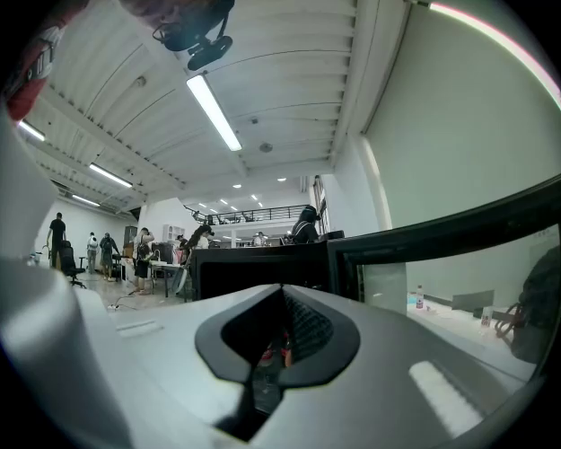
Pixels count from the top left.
Question: Would you say the surface at x=170, y=155 lies more than 93cm from where the camera is?
Answer: yes

Question: Of the two, the surface at x=340, y=183 and the surface at x=245, y=205, which is closest to the camera?
Answer: the surface at x=340, y=183

Question: I wonder if the surface at x=359, y=208 is further away from the camera than the surface at x=219, y=233.
Answer: no

Question: What is the distance between the camera and the surface at x=276, y=129?
Answer: around 190cm

